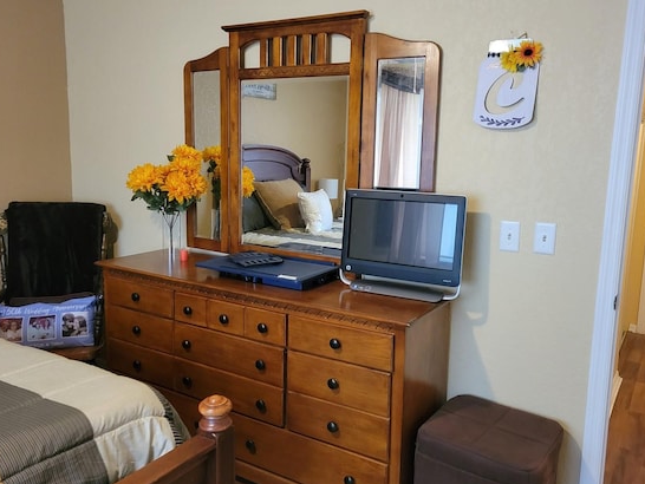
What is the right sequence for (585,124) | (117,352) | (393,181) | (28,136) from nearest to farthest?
(585,124), (393,181), (117,352), (28,136)

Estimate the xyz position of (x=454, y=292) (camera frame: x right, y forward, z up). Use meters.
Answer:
(0.52, 2.17, -0.20)

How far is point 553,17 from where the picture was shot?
6.30 feet

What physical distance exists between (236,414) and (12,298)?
1566mm

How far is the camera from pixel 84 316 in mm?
2849

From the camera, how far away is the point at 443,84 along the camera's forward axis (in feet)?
7.02

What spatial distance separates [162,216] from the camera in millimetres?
3089

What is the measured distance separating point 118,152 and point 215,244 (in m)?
0.91

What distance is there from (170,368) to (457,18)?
75.3 inches

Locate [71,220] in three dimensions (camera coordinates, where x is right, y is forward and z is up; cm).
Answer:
(-144, 315, 13)

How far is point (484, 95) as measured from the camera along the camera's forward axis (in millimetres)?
2055

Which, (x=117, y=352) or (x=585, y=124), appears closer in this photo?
(x=585, y=124)

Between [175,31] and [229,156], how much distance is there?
762mm

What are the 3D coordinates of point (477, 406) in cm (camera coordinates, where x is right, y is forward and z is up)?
(60, 210, -63)

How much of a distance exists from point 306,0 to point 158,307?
1.52 metres

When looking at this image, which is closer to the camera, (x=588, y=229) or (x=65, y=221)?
(x=588, y=229)

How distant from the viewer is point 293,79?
2.48 m

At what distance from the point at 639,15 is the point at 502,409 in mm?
1468

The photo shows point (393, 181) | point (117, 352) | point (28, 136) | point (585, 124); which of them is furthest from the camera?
point (28, 136)

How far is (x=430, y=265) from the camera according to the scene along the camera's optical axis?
2.10 meters

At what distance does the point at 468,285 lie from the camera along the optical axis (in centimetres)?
218

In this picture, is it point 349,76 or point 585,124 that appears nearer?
point 585,124

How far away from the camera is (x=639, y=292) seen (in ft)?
14.4
